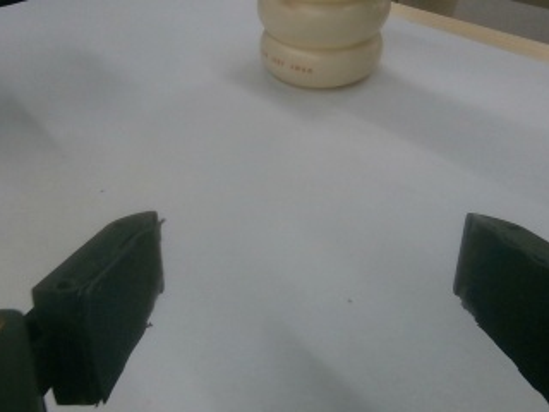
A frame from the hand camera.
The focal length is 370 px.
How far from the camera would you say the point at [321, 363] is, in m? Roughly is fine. 0.15 metres
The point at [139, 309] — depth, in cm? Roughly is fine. 8 centimetres
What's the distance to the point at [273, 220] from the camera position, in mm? 209 millimetres
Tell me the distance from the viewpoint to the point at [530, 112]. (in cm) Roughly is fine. 28 centimetres
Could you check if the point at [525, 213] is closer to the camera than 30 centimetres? yes
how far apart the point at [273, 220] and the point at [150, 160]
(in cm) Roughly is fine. 10 centimetres
